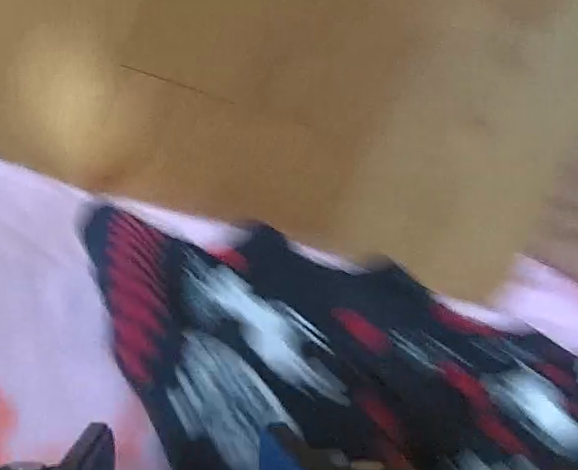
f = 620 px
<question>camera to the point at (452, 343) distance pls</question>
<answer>It's roughly 37.7 centimetres from the lens.</answer>
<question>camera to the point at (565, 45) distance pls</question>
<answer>It's roughly 43.7 centimetres from the lens.</answer>
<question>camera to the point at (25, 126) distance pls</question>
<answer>It's roughly 33.8 centimetres from the lens.</answer>
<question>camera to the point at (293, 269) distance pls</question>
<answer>It's roughly 35.4 centimetres from the lens.</answer>
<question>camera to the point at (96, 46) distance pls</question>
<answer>It's roughly 33.0 centimetres from the lens.</answer>
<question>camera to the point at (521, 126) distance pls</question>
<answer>It's roughly 46.0 centimetres from the lens.</answer>
